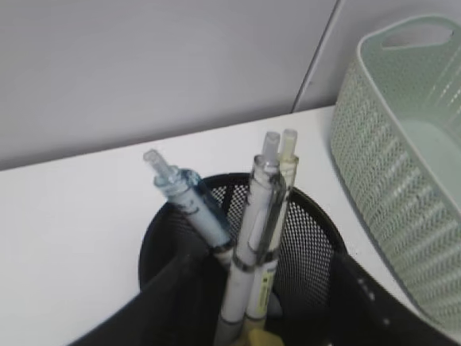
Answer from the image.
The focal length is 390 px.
[request] find the forward offset of the pen holder seen at [311, 239] from the fingertips along the approach axis
[reply] 6.1 centimeters
[request] Is the pen holder seen at [311, 239] found on the right side of the jaws from the camera's view? True or false?
[reply] True
